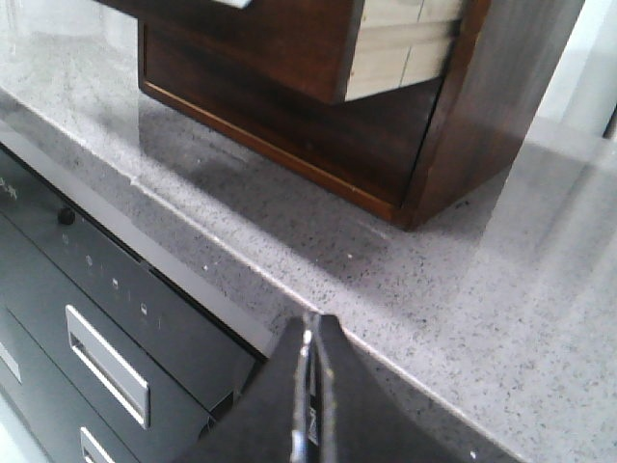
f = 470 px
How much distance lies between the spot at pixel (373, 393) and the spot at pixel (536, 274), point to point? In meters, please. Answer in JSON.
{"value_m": 0.302}
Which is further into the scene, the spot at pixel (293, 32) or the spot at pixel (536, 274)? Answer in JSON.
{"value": "spot at pixel (536, 274)"}
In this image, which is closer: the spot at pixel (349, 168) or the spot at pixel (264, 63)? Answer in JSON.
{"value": "spot at pixel (264, 63)"}
